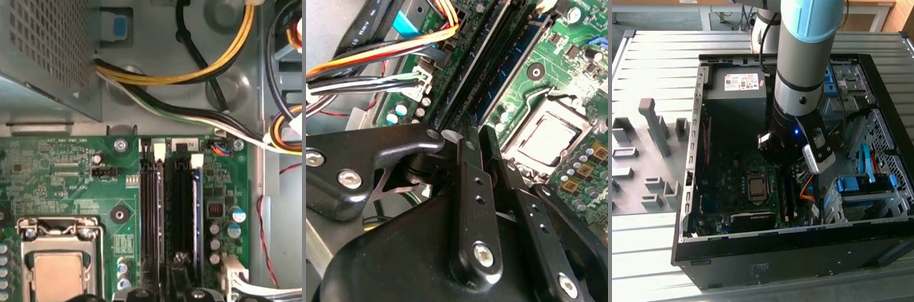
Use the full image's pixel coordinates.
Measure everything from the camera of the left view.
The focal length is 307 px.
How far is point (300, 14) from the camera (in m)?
0.137
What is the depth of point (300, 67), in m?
0.191
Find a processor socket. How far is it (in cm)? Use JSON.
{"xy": [58, 268], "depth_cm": 18.5}
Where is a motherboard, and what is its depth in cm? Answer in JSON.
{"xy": [62, 179], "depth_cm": 19.0}
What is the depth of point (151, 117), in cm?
19.5
